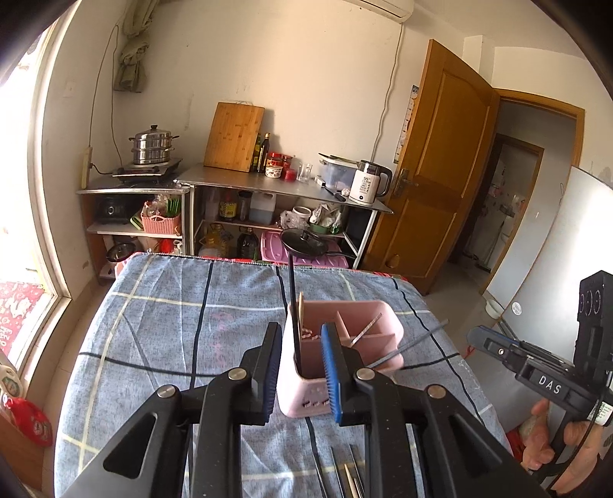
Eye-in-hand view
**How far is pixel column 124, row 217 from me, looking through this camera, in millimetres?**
1069mm

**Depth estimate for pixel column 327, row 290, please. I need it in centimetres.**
54.7cm

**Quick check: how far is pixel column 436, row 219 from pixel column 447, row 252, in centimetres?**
38.5cm

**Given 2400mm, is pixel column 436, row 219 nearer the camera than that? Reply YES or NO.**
YES

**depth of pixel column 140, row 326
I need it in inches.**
13.1in

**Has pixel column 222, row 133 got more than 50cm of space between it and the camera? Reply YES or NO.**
YES

